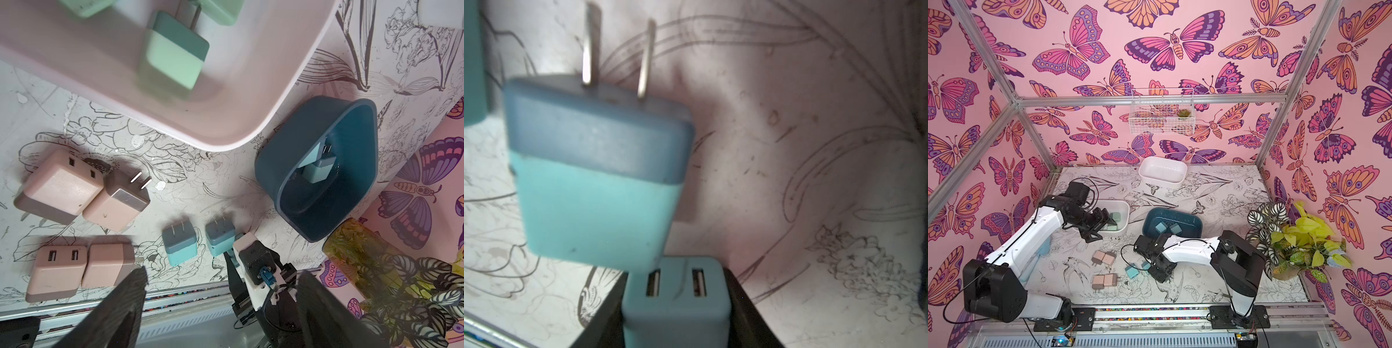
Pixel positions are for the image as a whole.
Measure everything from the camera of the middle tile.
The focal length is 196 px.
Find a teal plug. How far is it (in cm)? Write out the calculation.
Pixel: (674, 301)
Edges: (622, 302), (731, 302)
Size in the image = 731 − 622 = 109 px
Actual size ≈ 4.0 cm
Distance from the camera = focal length × actual size / size in the image = 196 × 4.0 / 109 = 7.2 cm
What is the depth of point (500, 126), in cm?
6.4
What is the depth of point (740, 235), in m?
0.086
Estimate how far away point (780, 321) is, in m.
0.110
